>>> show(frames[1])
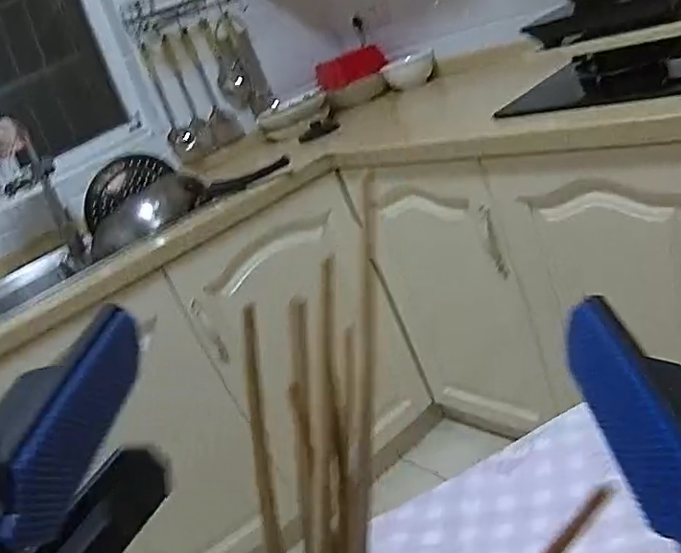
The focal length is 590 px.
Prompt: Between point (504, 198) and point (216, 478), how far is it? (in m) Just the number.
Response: 0.8

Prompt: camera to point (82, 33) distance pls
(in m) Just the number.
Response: 1.5

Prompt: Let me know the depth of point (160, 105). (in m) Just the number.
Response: 1.6

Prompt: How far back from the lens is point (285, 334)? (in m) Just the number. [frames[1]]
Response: 1.2

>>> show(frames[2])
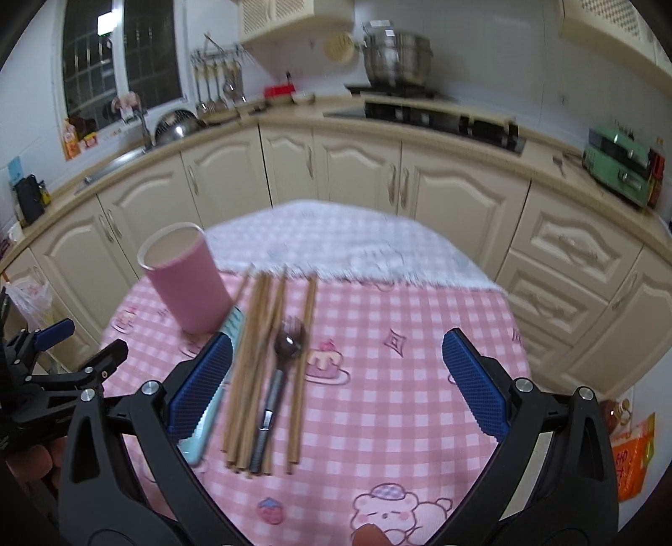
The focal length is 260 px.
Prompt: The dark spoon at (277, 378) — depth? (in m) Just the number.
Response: 0.2

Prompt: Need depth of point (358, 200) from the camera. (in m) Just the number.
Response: 1.0

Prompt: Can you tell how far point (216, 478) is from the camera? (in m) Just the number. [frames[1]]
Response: 1.2

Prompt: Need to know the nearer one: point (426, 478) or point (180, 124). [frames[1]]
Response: point (426, 478)

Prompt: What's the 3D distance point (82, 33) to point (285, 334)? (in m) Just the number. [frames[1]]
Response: 1.1

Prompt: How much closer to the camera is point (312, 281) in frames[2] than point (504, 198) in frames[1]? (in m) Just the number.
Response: 0.6

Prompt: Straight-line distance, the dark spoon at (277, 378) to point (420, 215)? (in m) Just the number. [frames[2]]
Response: 0.7

